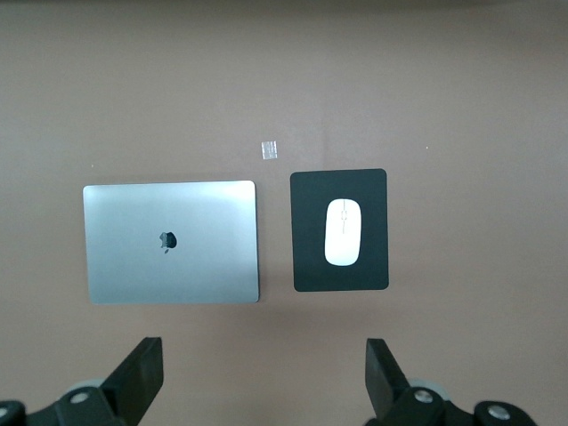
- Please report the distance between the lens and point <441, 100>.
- 22.4 in
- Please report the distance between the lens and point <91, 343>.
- 24.7 in
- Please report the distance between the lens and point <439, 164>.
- 22.7 in
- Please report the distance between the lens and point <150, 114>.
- 23.5 in
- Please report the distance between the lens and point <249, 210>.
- 23.1 in
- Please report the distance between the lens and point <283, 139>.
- 23.1 in
